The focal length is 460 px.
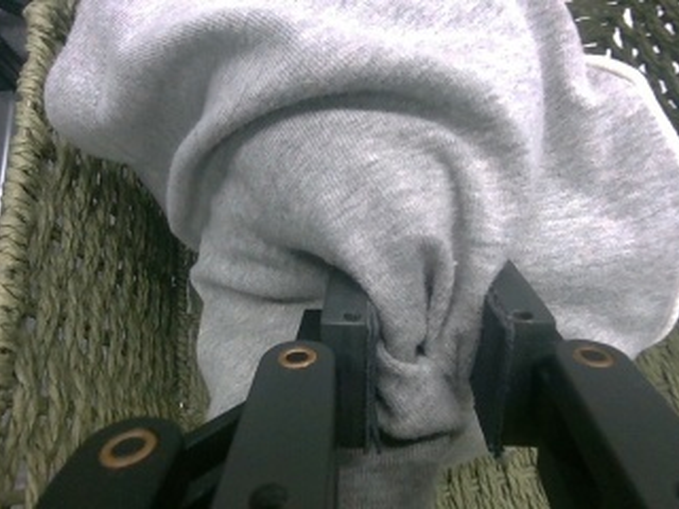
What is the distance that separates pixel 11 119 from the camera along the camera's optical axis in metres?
1.043

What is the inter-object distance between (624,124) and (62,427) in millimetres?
159

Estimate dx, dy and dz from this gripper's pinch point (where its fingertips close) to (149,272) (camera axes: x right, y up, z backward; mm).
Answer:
(-101, 0, -94)

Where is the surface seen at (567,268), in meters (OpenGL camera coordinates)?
(0.047, -0.003, -0.091)

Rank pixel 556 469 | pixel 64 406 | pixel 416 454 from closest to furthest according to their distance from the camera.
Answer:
1. pixel 556 469
2. pixel 416 454
3. pixel 64 406

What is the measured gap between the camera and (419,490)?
0.090 metres

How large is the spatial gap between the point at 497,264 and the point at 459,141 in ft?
0.077

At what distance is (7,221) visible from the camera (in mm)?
130

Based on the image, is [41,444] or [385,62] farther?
[41,444]

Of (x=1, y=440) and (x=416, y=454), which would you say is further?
(x=1, y=440)

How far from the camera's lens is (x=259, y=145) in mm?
87

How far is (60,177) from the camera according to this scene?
0.508 ft

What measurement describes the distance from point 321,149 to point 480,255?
34 millimetres

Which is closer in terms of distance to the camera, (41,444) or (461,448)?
(461,448)

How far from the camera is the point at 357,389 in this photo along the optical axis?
0.077 m

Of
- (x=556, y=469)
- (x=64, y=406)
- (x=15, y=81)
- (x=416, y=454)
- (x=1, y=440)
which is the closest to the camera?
(x=556, y=469)

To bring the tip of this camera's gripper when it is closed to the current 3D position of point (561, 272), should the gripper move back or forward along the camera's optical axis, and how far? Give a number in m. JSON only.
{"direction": "back", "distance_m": 0.021}

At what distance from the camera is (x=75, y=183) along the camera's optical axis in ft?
0.540

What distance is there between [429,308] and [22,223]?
0.115 m

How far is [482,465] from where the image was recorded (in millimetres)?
198

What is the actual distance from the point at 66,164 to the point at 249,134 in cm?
10.2

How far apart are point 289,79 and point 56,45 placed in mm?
132

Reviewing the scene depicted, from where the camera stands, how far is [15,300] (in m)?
0.125

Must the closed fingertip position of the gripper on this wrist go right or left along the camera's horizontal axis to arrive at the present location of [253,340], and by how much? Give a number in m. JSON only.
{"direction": "left", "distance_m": 0.037}

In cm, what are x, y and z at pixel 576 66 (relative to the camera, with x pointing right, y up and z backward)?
(4.5, 3.6, -8.4)

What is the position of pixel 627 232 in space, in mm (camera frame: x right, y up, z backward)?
(60, 5, -91)

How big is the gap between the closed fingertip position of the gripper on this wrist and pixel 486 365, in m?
0.035
